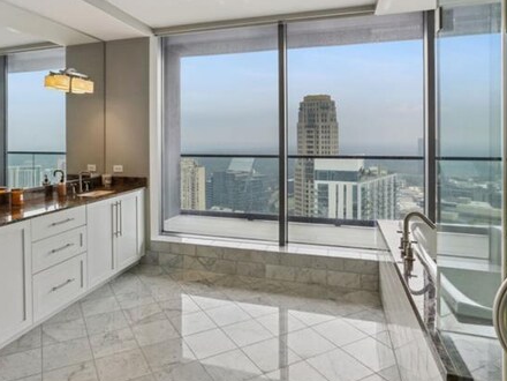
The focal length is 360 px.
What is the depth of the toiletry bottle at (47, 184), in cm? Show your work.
Endpoints: (45, 174), (50, 198)
Physical size ≈ 25.7 cm
Size in pixels = √((50 − 45)² + (198 − 174)²) = 25 px
Distance = focal length × physical size ÷ size in pixels = 360 × 25.7 ÷ 25 = 370.1 cm
